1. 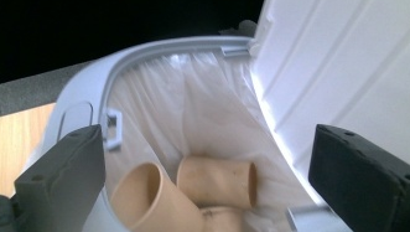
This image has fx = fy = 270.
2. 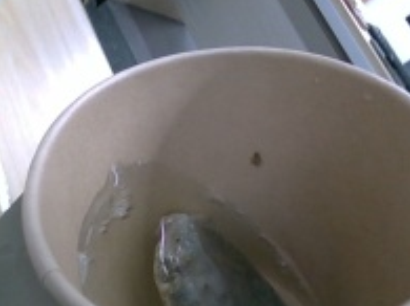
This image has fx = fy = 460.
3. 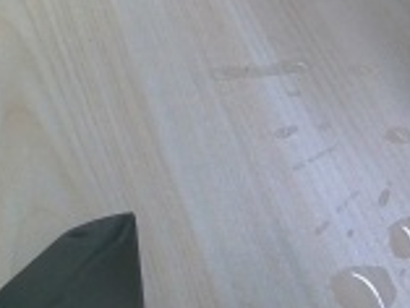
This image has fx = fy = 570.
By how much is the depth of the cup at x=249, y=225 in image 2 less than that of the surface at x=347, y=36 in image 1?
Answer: 2.4 centimetres.
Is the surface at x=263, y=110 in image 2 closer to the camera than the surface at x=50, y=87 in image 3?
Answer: Yes.
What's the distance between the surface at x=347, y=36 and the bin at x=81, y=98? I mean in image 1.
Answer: ~16.9 centimetres.
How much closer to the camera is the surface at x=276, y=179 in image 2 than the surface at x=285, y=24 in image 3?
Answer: 5.7 centimetres.
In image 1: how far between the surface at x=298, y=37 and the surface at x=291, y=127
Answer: ~6.1 centimetres.
